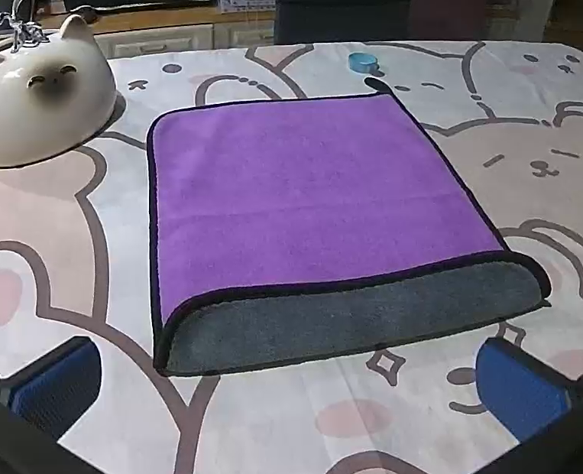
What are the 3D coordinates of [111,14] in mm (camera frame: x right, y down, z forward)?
(-729, -889, 2100)

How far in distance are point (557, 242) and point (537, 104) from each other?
27.2 centimetres

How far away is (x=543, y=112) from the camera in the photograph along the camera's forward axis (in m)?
0.667

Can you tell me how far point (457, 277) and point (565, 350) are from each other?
0.106 metres

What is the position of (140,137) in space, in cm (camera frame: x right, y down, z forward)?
(-15.6, -10.3, 57.3)

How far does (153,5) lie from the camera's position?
2.114 m

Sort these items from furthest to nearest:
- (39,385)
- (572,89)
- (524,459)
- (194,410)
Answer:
(572,89)
(194,410)
(39,385)
(524,459)

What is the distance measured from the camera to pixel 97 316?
39.9cm

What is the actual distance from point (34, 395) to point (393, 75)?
672 millimetres

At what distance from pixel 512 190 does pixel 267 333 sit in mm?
311

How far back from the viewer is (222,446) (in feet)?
1.088

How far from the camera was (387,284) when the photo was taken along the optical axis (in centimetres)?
40.2

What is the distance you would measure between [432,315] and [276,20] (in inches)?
44.41

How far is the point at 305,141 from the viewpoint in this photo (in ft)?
1.875

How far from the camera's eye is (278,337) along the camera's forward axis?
373 mm

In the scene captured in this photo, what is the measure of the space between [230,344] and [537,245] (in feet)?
0.960

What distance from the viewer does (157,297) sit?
0.415 m

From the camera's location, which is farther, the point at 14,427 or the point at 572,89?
the point at 572,89

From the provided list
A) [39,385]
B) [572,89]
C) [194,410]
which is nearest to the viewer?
[39,385]

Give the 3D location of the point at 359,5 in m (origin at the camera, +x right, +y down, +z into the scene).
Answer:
(0.174, -0.584, 1.359)

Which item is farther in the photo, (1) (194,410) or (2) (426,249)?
(2) (426,249)

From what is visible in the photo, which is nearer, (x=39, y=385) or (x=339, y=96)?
(x=39, y=385)

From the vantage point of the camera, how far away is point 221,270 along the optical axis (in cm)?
43.6
